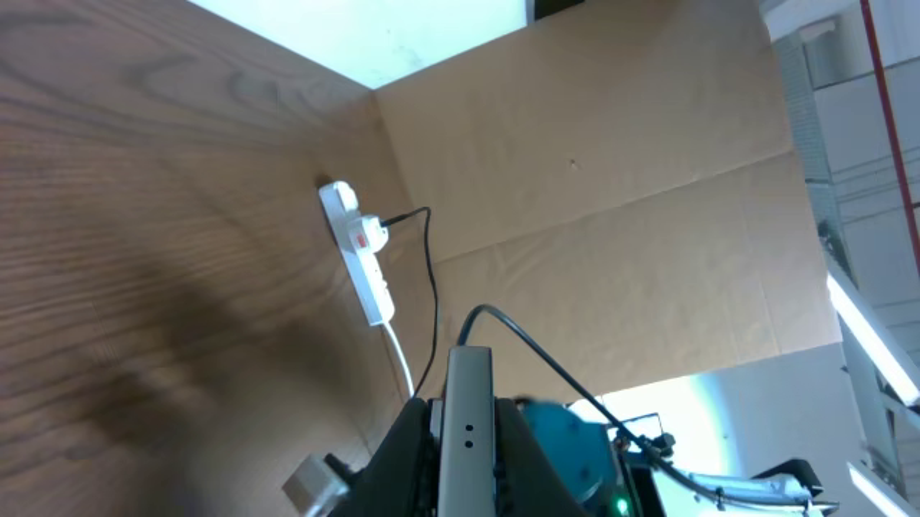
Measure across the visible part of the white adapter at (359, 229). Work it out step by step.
Physical span ≈ 20.5 cm
Edge pixels: (340, 181), (393, 315)
Apparent span = √((393 - 340)² + (315 - 181)²) = 144 px
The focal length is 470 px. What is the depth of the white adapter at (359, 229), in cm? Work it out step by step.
Distance = focal length · physical span / apparent span = 470 · 20.5 / 144 = 66.9 cm
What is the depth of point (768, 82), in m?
0.857
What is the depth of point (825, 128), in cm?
250.3
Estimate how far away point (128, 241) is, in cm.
32.4
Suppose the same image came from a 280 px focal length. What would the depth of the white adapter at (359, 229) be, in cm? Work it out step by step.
Distance = focal length · physical span / apparent span = 280 · 20.5 / 144 = 39.9 cm
